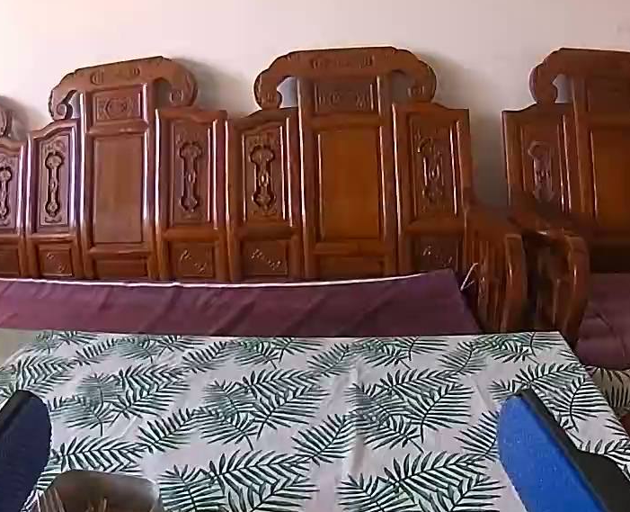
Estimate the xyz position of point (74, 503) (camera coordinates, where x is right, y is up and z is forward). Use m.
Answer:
(-0.250, -0.265, 0.505)

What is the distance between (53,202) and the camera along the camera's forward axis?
1647mm

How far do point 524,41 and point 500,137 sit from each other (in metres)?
0.296

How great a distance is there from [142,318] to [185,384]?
22.63 inches

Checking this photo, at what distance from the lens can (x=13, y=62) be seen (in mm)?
1631

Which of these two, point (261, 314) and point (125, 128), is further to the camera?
point (125, 128)

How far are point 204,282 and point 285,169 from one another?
0.400m

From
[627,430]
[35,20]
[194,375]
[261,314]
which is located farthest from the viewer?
[35,20]

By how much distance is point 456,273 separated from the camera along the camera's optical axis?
59.46 inches

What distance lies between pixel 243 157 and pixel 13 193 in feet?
2.693

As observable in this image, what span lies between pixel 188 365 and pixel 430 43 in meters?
1.146

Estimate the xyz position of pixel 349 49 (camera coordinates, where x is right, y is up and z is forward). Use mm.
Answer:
(103, 580, 1492)

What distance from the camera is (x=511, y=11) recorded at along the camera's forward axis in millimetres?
1435

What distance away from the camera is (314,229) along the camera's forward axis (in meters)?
1.549

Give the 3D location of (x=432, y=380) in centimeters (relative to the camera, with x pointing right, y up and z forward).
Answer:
(17.3, -18.0, 78.2)

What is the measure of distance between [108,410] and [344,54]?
116.7cm

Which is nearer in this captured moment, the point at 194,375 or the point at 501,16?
the point at 194,375

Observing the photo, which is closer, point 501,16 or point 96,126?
point 501,16

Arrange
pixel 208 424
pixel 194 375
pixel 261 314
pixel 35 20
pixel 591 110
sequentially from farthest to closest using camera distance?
pixel 35 20, pixel 591 110, pixel 261 314, pixel 194 375, pixel 208 424

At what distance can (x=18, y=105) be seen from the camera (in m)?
1.671

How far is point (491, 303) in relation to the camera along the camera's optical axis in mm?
1157

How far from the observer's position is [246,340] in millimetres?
929

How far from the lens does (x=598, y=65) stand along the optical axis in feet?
4.606
